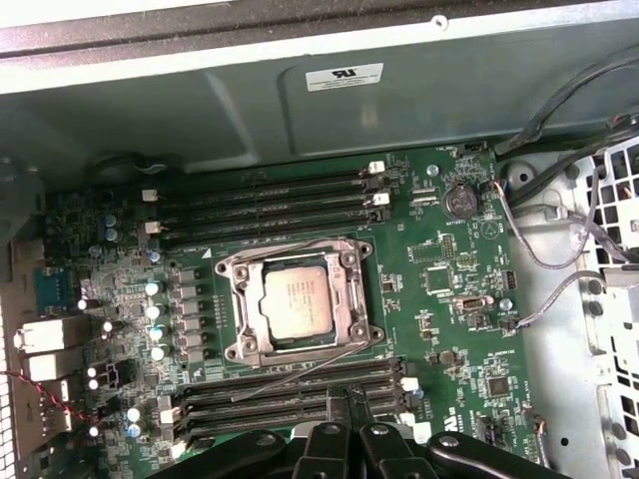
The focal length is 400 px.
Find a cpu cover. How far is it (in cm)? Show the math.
Pixel: (344, 319)
Endpoints: (233, 310), (363, 294)
Span in the image = √((363 − 233)² + (310 − 294)²) = 131 px
Actual span ≈ 8.3 cm
Distance from the camera = focal length × actual span ÷ span in the image = 400 × 8.3 ÷ 131 = 25.3 cm
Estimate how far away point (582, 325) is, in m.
0.276
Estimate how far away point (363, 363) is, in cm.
25.2
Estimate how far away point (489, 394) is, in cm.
25.7
